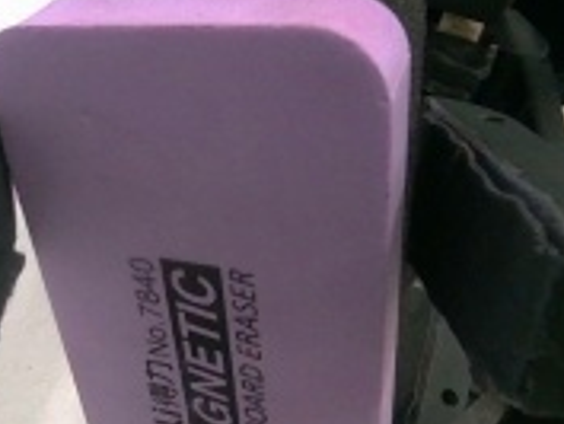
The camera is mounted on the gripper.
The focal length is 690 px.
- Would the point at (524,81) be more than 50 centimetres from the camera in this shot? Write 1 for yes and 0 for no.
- 0
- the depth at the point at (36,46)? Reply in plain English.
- The distance between the lens and the point at (36,46) is 8.4 centimetres.
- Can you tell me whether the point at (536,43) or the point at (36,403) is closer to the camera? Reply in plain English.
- Measured from the camera, the closer of the point at (536,43) and the point at (36,403) is the point at (536,43).
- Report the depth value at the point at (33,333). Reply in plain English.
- The depth of the point at (33,333) is 25.7 centimetres.
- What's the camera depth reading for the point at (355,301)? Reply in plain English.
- The range from the camera to the point at (355,301) is 9.1 centimetres.
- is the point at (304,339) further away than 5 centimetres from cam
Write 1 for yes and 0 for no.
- 1
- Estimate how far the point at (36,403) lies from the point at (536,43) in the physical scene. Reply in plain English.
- Measured point to point, the point at (536,43) and the point at (36,403) are 19.7 centimetres apart.
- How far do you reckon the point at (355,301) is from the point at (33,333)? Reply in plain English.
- A string stretched from the point at (355,301) to the point at (33,333) would measure 20.0 centimetres.
